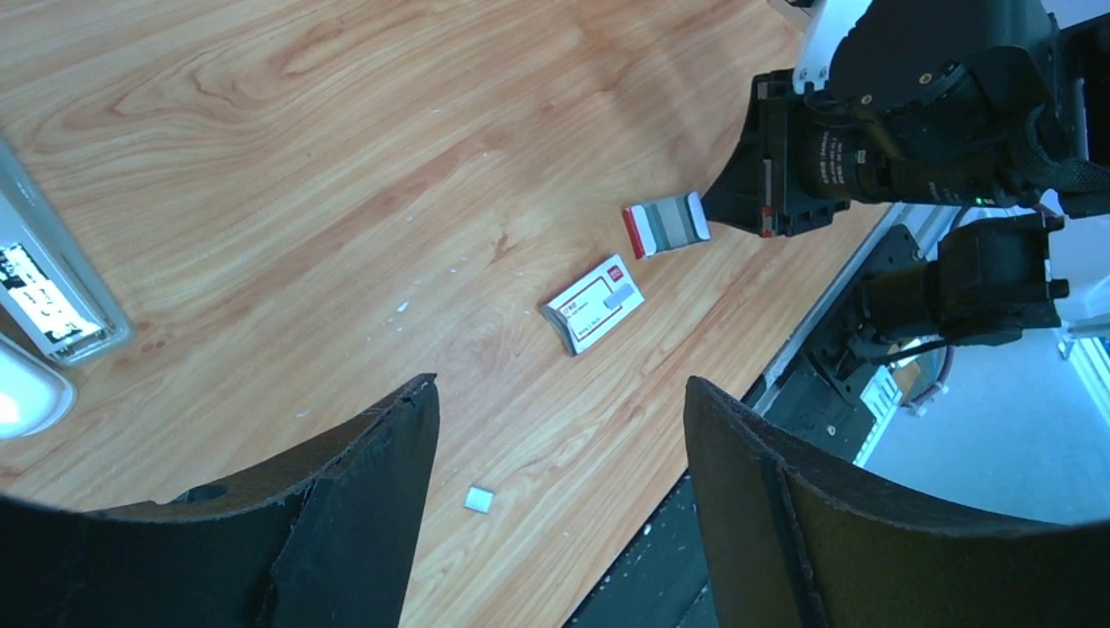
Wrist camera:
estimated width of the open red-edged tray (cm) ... 3.9
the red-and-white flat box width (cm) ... 4.0
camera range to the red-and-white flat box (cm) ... 37.7
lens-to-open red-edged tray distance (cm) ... 41.8
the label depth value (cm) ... 22.8
